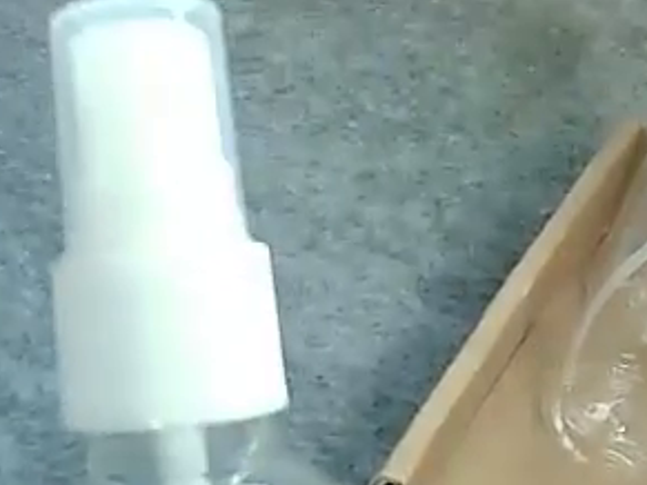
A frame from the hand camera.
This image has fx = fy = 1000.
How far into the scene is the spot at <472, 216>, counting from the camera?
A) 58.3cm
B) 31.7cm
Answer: B
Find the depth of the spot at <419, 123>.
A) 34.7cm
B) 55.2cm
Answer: A
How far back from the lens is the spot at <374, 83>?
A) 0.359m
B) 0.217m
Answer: A
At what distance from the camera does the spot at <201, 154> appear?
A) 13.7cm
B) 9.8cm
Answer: B
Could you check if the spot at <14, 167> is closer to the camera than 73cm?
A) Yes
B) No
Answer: A
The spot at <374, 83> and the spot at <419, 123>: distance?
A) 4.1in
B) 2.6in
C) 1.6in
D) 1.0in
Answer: D
